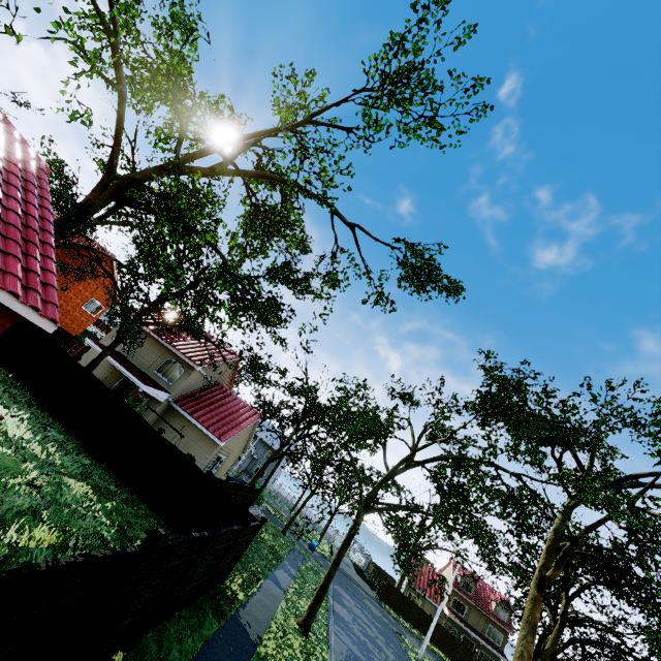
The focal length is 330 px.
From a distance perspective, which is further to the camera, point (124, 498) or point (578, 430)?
point (578, 430)

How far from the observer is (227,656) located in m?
8.85

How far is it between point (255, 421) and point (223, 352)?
668 cm

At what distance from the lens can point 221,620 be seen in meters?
9.96

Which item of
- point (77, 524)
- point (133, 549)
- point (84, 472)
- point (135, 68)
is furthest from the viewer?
point (135, 68)

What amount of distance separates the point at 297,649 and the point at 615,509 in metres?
13.0

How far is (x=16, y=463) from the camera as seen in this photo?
918 cm

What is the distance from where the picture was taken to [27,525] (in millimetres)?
7391

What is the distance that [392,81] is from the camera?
1531 centimetres

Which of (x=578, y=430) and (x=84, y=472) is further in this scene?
(x=578, y=430)

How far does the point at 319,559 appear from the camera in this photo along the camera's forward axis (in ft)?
116

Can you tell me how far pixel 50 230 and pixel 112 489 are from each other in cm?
917

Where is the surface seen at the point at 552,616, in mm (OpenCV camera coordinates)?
(20141, 25962, 30047)

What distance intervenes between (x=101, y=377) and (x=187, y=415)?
7.37 m

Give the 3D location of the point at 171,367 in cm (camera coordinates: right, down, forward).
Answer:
(-1375, 318, 2866)

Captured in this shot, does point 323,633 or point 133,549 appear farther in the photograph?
point 323,633

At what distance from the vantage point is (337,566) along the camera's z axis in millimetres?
15352

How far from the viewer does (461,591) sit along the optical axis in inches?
1750

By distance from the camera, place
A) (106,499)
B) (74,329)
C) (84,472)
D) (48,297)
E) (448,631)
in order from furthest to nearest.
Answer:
(448,631), (74,329), (84,472), (106,499), (48,297)

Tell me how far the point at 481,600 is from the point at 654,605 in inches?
1147

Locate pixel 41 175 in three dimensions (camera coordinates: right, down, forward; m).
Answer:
(-8.78, -4.73, 10.05)

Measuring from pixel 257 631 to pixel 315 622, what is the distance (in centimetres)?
694

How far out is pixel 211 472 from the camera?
1391cm
